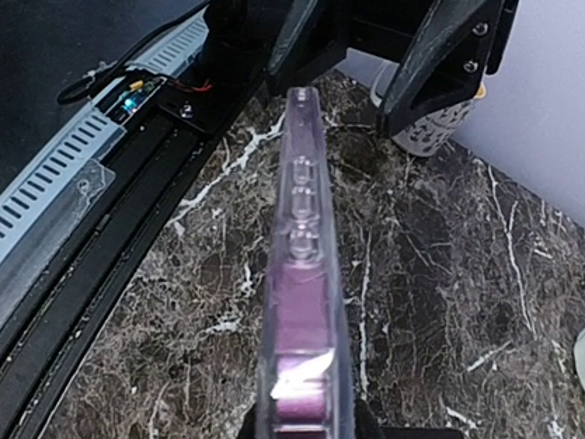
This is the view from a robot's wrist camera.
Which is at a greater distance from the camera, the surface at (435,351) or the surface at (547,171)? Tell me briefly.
The surface at (547,171), I'd say.
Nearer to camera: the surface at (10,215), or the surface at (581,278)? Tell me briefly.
the surface at (10,215)
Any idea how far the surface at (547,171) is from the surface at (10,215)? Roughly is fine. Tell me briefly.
That's roughly 0.77 m.
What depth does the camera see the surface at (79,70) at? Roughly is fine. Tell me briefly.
About 0.45 m.
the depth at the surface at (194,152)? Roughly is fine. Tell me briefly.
About 0.46 m.
